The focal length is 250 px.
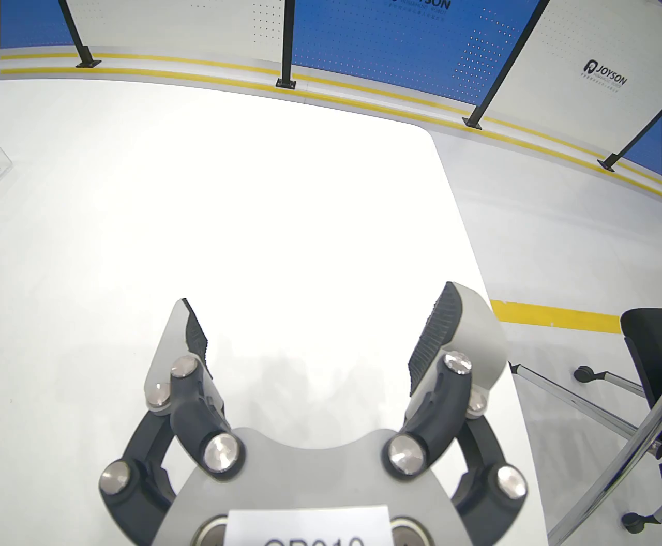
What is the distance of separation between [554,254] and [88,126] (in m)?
1.832

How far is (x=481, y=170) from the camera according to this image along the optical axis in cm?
155.1

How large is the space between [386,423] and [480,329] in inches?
4.96

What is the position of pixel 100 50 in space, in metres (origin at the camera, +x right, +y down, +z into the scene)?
(-1.487, -1.415, 1.443)

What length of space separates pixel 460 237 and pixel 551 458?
1211 millimetres

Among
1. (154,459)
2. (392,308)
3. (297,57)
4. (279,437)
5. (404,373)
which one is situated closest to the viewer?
(154,459)

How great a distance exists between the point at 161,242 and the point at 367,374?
21.3 cm

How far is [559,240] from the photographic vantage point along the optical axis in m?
1.362

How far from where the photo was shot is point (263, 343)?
0.188m

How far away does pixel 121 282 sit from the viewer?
19.9 cm

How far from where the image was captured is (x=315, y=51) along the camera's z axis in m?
1.602

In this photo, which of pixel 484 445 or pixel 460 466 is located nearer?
pixel 484 445

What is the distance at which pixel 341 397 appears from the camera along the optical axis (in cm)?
17.5

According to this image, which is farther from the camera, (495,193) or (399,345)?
(495,193)

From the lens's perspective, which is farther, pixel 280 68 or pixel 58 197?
pixel 280 68

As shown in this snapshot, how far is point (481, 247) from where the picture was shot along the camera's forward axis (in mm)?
1247

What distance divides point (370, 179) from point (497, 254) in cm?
121.8

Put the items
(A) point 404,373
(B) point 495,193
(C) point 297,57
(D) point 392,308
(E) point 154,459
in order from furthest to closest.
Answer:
(C) point 297,57
(B) point 495,193
(D) point 392,308
(A) point 404,373
(E) point 154,459

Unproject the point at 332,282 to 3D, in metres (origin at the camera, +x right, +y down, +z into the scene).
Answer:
(0.003, 0.014, 0.226)

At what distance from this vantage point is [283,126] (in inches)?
14.12

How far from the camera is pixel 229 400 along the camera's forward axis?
0.540 ft

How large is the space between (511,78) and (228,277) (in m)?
2.462

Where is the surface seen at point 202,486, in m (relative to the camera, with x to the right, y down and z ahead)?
(-0.027, 0.047, 0.051)
